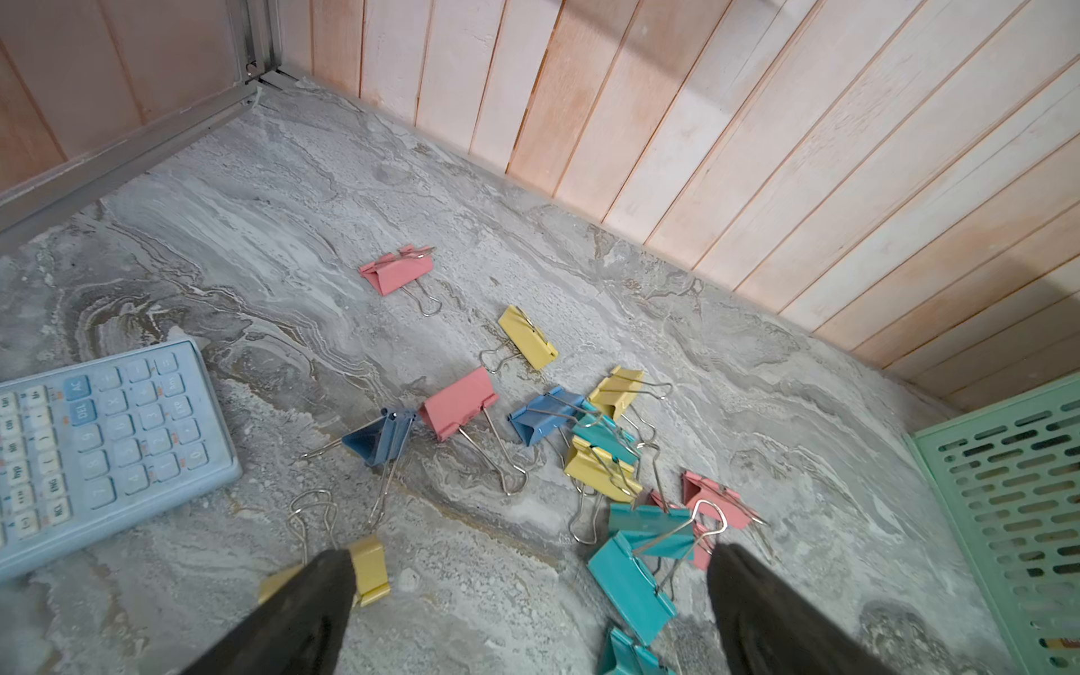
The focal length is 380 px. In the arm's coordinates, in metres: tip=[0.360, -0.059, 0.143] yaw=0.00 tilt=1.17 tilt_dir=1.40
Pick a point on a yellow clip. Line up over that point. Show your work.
Yellow clip: pixel (368, 566)
Spot straight below the gripper: (437, 611)
Gap right in the picture ≈ -0.037 m
Gap up in the picture ≈ 0.014 m
Picture right, in the arm's axes = (cos(yaw), sin(yaw)) = (cos(0.00), sin(0.00)) = (1.000, 0.000)
Picture up, in the arm's axes = (-sin(yaw), cos(yaw)) = (0.000, 1.000)
Move = gap right · picture right + gap up · picture up = -0.037 · (1.000, 0.000) + 0.014 · (0.000, 1.000) = (-0.037, 0.014) m
Target = tip + move = (0.360, -0.059) + (-0.037, 0.014) = (0.323, -0.045) m
Distance to move = √((-0.037)² + 0.014²) = 0.040 m
Lined up to begin with (within 0.02 m)? 0.040 ≥ 0.02, so no
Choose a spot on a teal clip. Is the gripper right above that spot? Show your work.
Teal clip: pixel (630, 583)
Spot straight below the gripper: (437, 611)
Gap right in the picture ≈ 0.105 m
Gap up in the picture ≈ 0.013 m
Picture right, in the arm's axes = (cos(yaw), sin(yaw)) = (cos(0.00), sin(0.00)) = (1.000, 0.000)
Picture up, in the arm's axes = (-sin(yaw), cos(yaw)) = (0.000, 1.000)
Move = gap right · picture right + gap up · picture up = 0.105 · (1.000, 0.000) + 0.013 · (0.000, 1.000) = (0.105, 0.013) m
Target = tip + move = (0.360, -0.059) + (0.105, 0.013) = (0.465, -0.046) m
Distance to move = √(0.105² + 0.013²) = 0.106 m
Lined up (within 0.02 m)? 0.106 ≥ 0.02, so no
